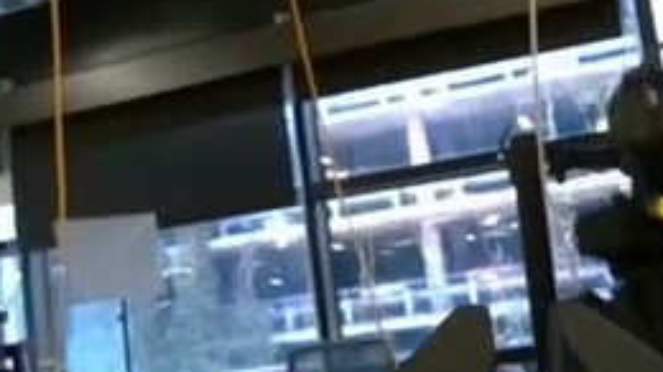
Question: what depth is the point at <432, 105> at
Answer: about 348 centimeters

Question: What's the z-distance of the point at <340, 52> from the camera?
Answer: about 355 centimeters

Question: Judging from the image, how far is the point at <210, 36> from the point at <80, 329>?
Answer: about 139 centimeters

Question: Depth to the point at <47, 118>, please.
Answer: about 391 centimeters

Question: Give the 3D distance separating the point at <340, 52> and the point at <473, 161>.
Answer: about 73 centimeters

